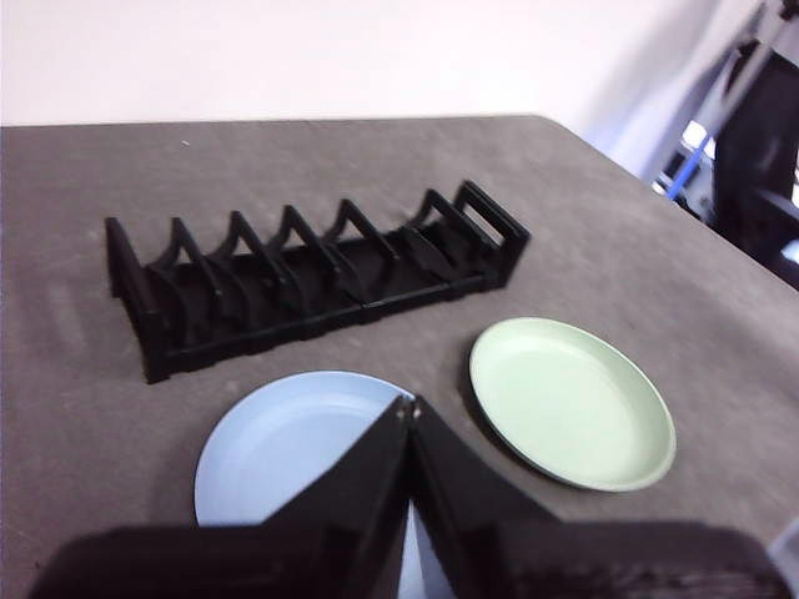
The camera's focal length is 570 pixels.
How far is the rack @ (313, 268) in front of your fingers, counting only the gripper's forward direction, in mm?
Approximately 412 mm.
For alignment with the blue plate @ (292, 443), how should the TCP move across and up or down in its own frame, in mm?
The gripper should go 90 mm left and 185 mm down.
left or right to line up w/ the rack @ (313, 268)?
Left.
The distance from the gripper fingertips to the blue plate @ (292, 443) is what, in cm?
I'd put it at 32.9 cm.
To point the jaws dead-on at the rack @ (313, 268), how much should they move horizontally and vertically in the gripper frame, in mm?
To center the rack @ (313, 268) on the tool axis, the gripper moves 93 mm left and 92 mm down.
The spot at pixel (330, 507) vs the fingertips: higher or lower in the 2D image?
The spot at pixel (330, 507) is lower in the 2D image.
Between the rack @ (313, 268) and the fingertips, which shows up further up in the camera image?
In the camera image, the rack @ (313, 268) appears further up.
